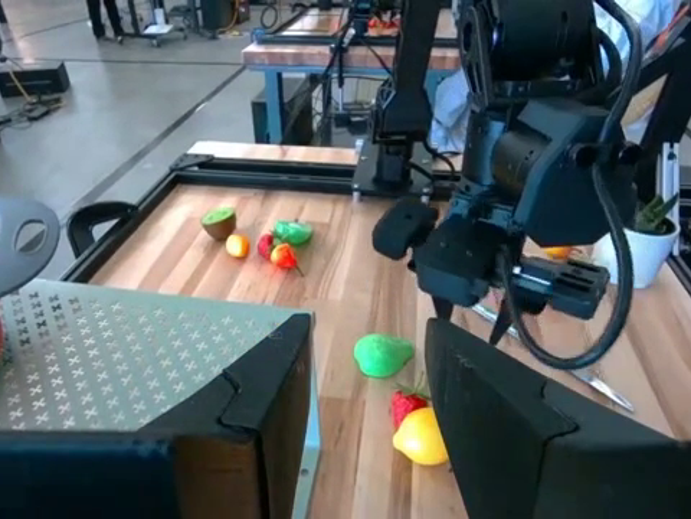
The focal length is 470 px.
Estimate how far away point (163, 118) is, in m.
3.619
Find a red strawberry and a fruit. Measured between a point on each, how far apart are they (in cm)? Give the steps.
Red strawberry: at (406, 402), depth ≈ 39.7 cm
Fruit: at (416, 438), depth ≈ 36.4 cm
Difference across the image ≈ 1.8 cm
Depth difference = 39.7 − 36.4 = 3.3 cm
Straight-line distance = √(difference across the image² + depth difference²) = √(1.8² + 3.3²) = 3.8 cm
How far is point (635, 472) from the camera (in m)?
0.044
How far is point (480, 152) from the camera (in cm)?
32.5
